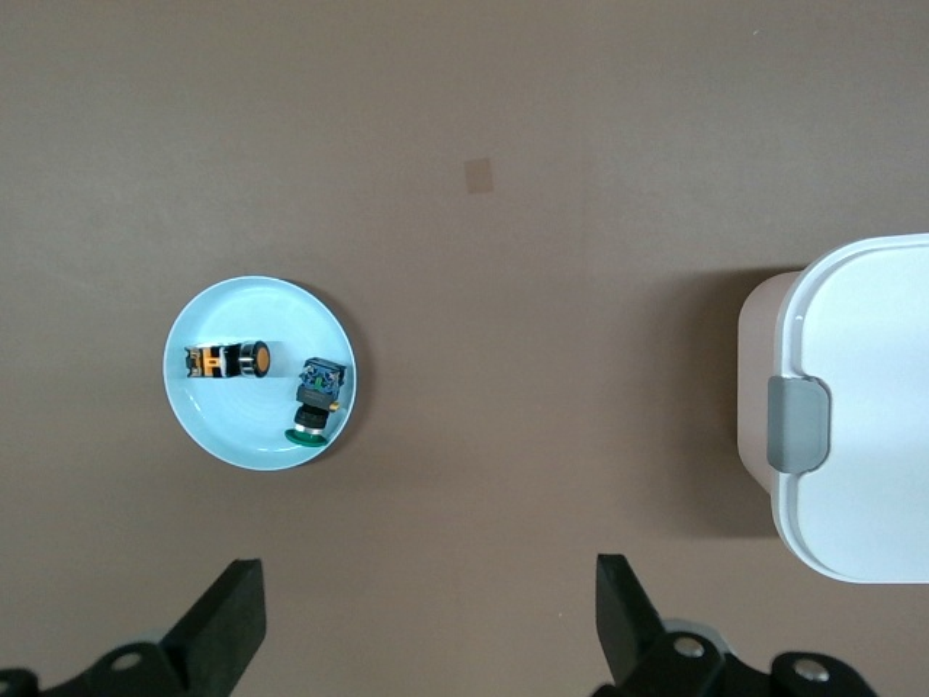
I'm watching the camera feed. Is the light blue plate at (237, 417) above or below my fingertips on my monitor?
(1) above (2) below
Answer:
1
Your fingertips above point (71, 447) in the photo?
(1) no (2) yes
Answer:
1
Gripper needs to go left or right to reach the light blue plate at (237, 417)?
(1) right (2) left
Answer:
2
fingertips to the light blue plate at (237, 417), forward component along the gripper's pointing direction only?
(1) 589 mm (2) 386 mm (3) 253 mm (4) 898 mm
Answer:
2
